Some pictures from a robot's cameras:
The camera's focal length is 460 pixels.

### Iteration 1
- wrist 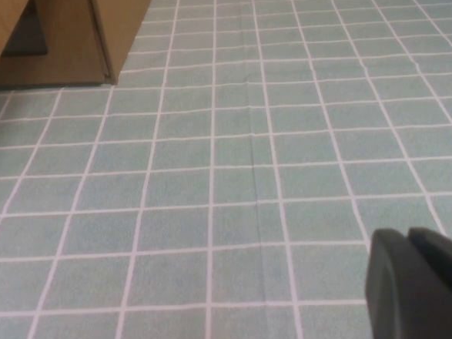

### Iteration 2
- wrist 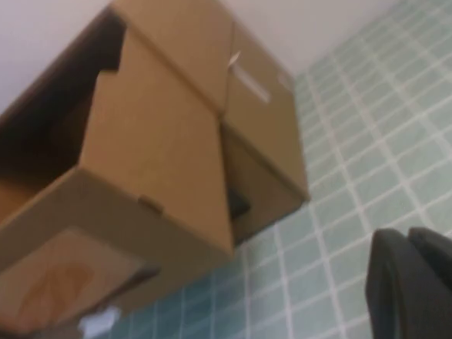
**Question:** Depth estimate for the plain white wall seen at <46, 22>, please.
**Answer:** 72.9 cm

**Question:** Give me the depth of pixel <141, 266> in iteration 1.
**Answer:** 27.6 cm

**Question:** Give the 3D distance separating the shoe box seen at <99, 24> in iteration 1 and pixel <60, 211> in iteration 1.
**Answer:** 18.3 cm

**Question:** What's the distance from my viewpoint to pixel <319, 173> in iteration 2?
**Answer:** 52.3 cm

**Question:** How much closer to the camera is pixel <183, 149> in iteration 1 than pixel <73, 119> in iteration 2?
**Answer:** 19.0 cm

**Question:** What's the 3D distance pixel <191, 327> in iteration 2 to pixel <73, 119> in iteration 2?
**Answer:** 27.6 cm

